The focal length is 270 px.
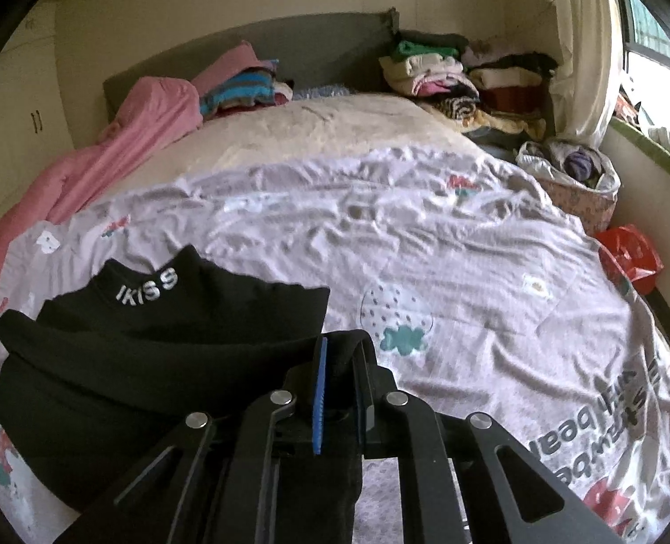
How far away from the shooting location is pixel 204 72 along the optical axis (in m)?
1.16

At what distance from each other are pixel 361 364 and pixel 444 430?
0.04m

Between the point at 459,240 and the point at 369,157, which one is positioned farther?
the point at 369,157

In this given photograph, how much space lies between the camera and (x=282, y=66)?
128.7 cm

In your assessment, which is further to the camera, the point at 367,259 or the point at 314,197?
the point at 314,197

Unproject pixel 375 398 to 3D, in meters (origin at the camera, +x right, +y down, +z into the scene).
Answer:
(0.012, 0.039, 0.076)

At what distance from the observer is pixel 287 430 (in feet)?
0.21

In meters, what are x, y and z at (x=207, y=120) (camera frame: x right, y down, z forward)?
(-0.652, -0.773, 1.123)

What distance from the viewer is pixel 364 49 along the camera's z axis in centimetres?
126.5

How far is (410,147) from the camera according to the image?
46.8 centimetres

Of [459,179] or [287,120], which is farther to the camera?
[287,120]

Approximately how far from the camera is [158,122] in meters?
0.82

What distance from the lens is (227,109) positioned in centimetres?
116.5

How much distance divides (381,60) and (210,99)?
40.40 inches

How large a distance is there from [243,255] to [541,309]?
296mm

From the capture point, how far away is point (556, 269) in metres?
0.22

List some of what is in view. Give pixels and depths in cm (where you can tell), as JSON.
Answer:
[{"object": "black garment", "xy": [132, 354], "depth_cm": 15.3}, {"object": "grey headboard", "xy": [324, 47], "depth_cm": 124.7}, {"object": "red bag", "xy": [631, 256]}, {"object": "bright window", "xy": [657, 43]}]

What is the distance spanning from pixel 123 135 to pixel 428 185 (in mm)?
1035
